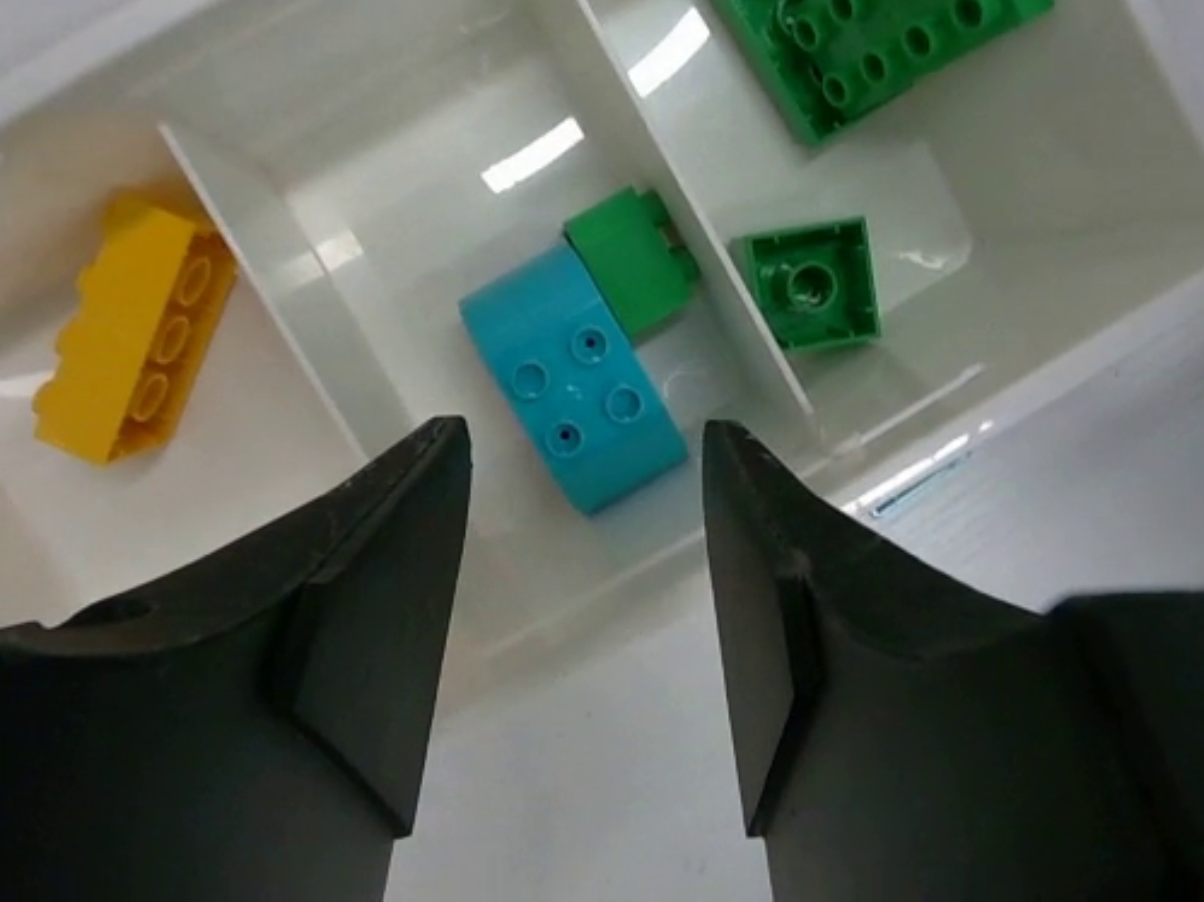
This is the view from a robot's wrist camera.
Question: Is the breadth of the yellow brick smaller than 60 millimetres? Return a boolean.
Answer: true

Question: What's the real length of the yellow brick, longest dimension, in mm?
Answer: I'd say 65 millimetres.

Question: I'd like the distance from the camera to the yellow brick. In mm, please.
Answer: Roughly 225 millimetres.

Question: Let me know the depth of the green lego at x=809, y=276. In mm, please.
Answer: It's roughly 253 millimetres from the lens.

